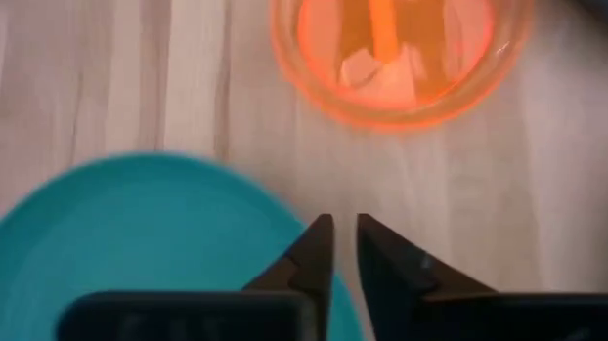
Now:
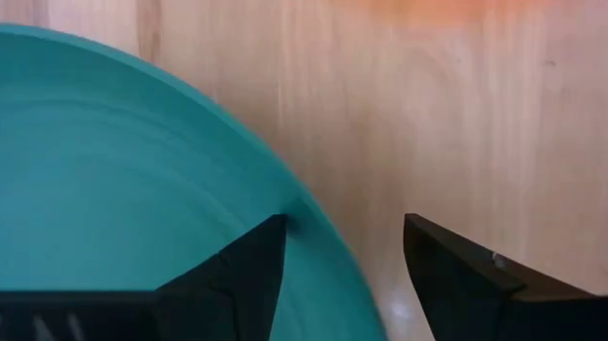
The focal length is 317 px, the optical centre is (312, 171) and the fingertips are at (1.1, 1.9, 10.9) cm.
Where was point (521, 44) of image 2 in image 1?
[434, 150]
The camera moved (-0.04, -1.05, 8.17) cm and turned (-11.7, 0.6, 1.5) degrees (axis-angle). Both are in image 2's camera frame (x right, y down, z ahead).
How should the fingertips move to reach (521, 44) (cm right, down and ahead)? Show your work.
Same point in image 1: (434, 150)
Lens distortion: small
With the camera's turn undone = (434, 150) rotated by (11.7, -0.6, -1.5) degrees = (433, 80)
Shift in x = 433 - 521 = -88 px
Pixels from centre = 433 - 312 = 121 px
Depth = (focal length · move right - pixels from centre · move ahead) / shift = (317 · (-0.04) - 121 · 8.17) / (-88) = (-12.68 - 988.57) / (-88) = -1001.25 / (-88) = 11.4 cm
Right of the camera = (x - centre x) · depth / focal length = (521 - 312) · 11.4 / 317 = 7.5 cm
Down from the camera = (y - centre y) · depth / focal length = (44 - 171) · 11.4 / 317 = -4.6 cm
From the fingertips = (right, down, depth) - fingertips = (7.5, -4.6, 11.4) - (1.1, 1.9, 10.9) = (6.4, -6.5, 0.5) cm
Is that point where the fingertips would close? no
